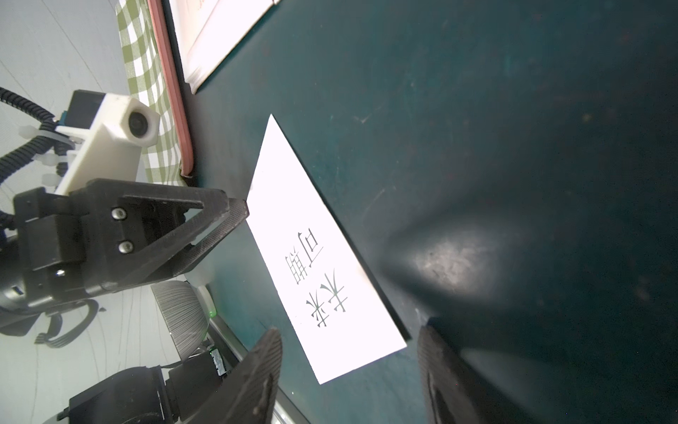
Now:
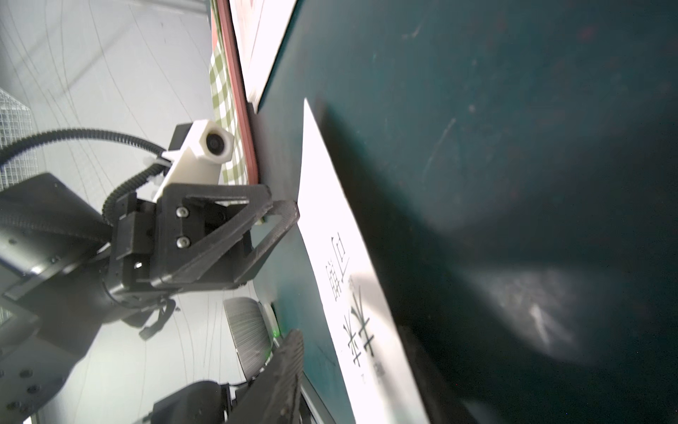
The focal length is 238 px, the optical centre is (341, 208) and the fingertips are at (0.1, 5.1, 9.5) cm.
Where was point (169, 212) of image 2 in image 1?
[102, 214]
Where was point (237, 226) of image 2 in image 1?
[191, 230]
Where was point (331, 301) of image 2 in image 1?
[291, 284]
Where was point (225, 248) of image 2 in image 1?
[176, 250]
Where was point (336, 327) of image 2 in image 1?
[295, 304]
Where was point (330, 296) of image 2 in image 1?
[291, 281]
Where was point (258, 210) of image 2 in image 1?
[215, 215]
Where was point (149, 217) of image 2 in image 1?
[71, 218]
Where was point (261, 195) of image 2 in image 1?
[219, 200]
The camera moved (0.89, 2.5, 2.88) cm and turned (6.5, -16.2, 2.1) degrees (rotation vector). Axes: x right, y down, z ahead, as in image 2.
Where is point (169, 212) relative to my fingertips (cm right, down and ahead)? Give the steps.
In image 1: (102, 214)
Lens distortion: small
With the camera's turn undone = (102, 214) rotated by (-6.5, 16.2, -2.1) degrees = (209, 244)
Shift in x = 209 - 169 = 40 px
Pixels from centre = 209 - 341 = -132 px
Depth = (focal length * move right - pixels from centre * move ahead) / shift = (238 * 0.89 - (-132) * 2.88) / 40 = (211.82 - (-380.16)) / 40 = 591.98 / 40 = 14.8 cm
Right of the camera = (x - centre x) * depth / focal length = (169 - 341) * 14.8 / 238 = -10.7 cm
Down from the camera = (y - centre y) * depth / focal length = (212 - 208) * 14.8 / 238 = 0.2 cm
From the fingertips = (right, down, depth) - fingertips = (-10.7, 0.2, 14.8) - (0.1, 5.1, 9.5) = (-10.8, -4.9, 5.3) cm
If I closed now, would that point be between the fingertips? no
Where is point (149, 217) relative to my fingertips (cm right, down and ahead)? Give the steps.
In image 1: (71, 218)
Lens distortion: small
With the camera's turn undone = (71, 218) rotated by (-6.5, 16.2, -2.1) degrees = (189, 247)
Shift in x = 189 - 149 = 40 px
Pixels from centre = 189 - 341 = -152 px
Depth = (focal length * move right - pixels from centre * move ahead) / shift = (238 * 0.89 - (-152) * 2.88) / 40 = (211.82 - (-437.76)) / 40 = 649.58 / 40 = 16.2 cm
Right of the camera = (x - centre x) * depth / focal length = (149 - 341) * 16.2 / 238 = -13.1 cm
Down from the camera = (y - centre y) * depth / focal length = (217 - 208) * 16.2 / 238 = 0.6 cm
From the fingertips = (right, down, depth) - fingertips = (-13.1, 0.6, 16.2) - (0.1, 5.1, 9.5) = (-13.2, -4.5, 6.7) cm
If I closed now, would that point be between the fingertips? no
